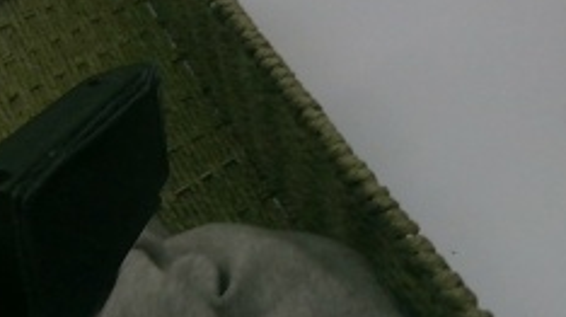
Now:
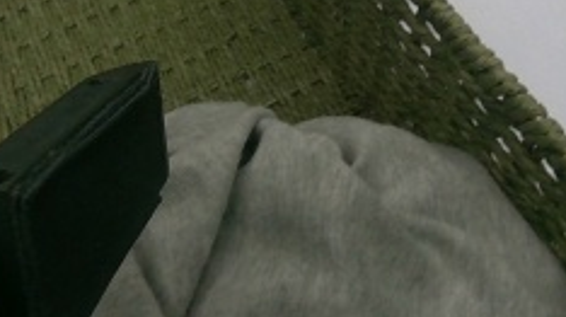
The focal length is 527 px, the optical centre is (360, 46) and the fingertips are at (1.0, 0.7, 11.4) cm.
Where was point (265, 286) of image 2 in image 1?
out of view
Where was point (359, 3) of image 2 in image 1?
[251, 96]
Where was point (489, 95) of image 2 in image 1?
[363, 208]
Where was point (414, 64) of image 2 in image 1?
[303, 162]
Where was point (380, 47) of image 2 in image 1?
[275, 139]
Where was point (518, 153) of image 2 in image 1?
[399, 268]
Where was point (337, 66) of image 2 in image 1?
[248, 146]
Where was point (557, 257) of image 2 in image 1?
out of view
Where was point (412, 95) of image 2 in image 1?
[310, 188]
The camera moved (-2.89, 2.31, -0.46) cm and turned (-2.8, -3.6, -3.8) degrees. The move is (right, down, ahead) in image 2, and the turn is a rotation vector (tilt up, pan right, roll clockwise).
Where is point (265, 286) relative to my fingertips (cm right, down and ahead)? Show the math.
Match in image 1: out of view, so can't triangulate
Depth by eye ≈ 12.1 cm
Right of the camera = (x − centre x) × depth ÷ focal length = (265 − 360) × 12.1 ÷ 527 = -2.2 cm
Down from the camera = (y − centre y) × depth ÷ focal length = (286 − 46) × 12.1 ÷ 527 = 5.5 cm
Offset = (right, down, depth) − fingertips = (-2.2, 5.5, 12.1) − (1.0, 0.7, 11.4) = (-3.2, 4.8, 0.7) cm
Between the fingers? no
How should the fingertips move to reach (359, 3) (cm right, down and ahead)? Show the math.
Match in image 1: (251, 96)
Lens distortion: small
Corrected for the turn = (251, 96) rotated by (2.8, 3.6, 3.8) degrees = (283, 64)
Parallax in x = 283 − 359 = -76 px
Pixels from centre = 283 − 360 = -77 px
Depth = (focal length × move right − pixels from centre × move ahead) ÷ parallax = (527 × (-2.89) − (-77) × (-0.46)) ÷ (-76) = (-1523.03 − 35.42) ÷ (-76) = -1558.45 ÷ (-76) = 20.5 cm
Right of the camera = (x − centre x) × depth ÷ focal length = (359 − 360) × 20.5 ÷ 527 = 0.0 cm
Down from the camera = (y − centre y) × depth ÷ focal length = (3 − 46) × 20.5 ÷ 527 = -1.7 cm
Offset = (right, down, depth) − fingertips = (0.0, -1.7, 20.5) − (1.0, 0.7, 11.4) = (-1.0, -2.4, 9.1) cm
Between the fingers? no
